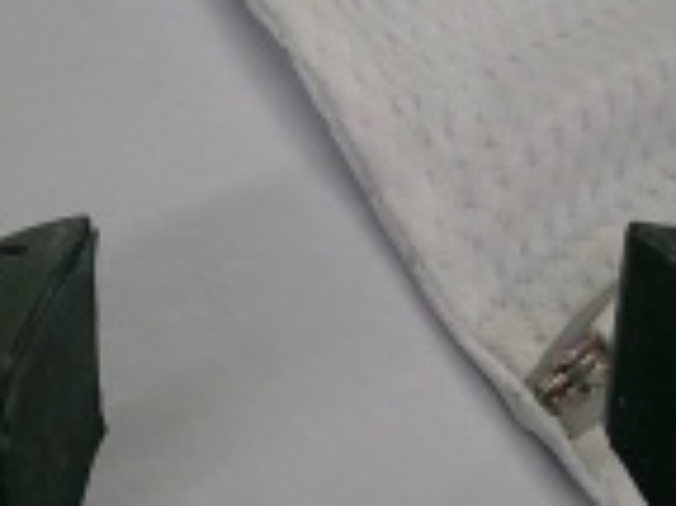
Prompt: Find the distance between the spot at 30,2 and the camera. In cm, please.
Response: 16.0

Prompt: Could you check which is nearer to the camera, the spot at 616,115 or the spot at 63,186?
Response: spot at 63,186

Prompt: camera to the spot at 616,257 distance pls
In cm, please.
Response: 18.0

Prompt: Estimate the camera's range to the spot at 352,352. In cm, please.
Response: 15.7

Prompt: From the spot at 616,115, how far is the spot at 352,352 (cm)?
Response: 6.8

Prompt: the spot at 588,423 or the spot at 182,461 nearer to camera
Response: spot at 182,461

